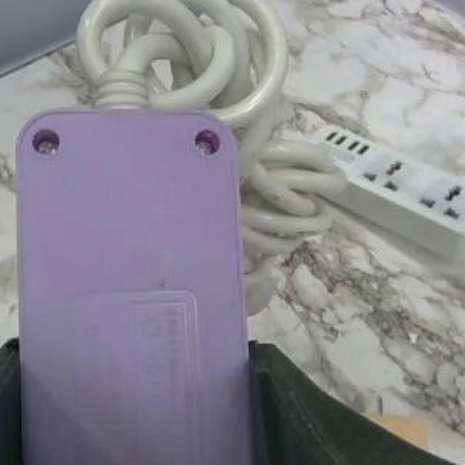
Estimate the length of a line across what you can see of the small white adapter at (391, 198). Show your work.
Real size ≈ 5.8 cm
Edges: (379, 224), (412, 158)
Size in the image = √((412 − 379)² + (224 − 158)²) = 74 px
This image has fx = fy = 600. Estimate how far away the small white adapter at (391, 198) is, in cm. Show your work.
Distance from the camera = focal length × real size / size in the image = 600 × 5.8 / 74 = 47.0 cm
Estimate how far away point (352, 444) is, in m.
0.085
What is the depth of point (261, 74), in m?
0.166
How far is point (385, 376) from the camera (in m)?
0.422
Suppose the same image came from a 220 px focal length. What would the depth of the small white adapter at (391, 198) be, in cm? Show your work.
Distance from the camera = focal length × real size / size in the image = 220 × 5.8 / 74 = 17.2 cm
